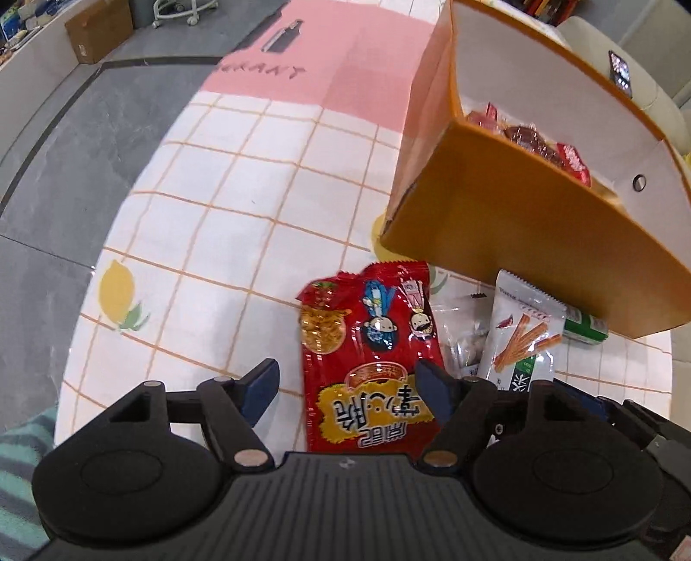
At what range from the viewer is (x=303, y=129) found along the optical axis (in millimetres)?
228

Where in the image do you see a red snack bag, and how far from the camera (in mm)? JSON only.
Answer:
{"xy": [367, 345], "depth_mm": 161}

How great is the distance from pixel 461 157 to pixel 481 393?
0.294ft

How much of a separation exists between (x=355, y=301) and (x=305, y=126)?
0.15 m

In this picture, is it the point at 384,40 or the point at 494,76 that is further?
the point at 384,40

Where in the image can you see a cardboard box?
[99,29]

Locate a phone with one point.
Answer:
(619, 70)

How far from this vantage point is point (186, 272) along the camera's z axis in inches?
7.08

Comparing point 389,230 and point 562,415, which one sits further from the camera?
point 389,230

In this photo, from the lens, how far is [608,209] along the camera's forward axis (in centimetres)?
11.0

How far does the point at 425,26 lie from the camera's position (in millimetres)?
336

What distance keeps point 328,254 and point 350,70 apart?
0.20 meters

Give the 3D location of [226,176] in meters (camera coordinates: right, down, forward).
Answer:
(-0.085, -0.079, 0.204)

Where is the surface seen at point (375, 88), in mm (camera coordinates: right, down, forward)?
(26, -189, 260)

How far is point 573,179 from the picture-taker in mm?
106

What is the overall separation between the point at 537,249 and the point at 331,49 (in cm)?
29.0

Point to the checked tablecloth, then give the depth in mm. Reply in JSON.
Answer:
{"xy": [215, 241], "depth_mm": 188}

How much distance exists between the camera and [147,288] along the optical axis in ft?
0.56

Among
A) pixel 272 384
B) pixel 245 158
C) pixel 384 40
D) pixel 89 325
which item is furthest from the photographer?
pixel 384 40

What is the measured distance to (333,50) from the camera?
0.27 m

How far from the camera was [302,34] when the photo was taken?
0.28 meters
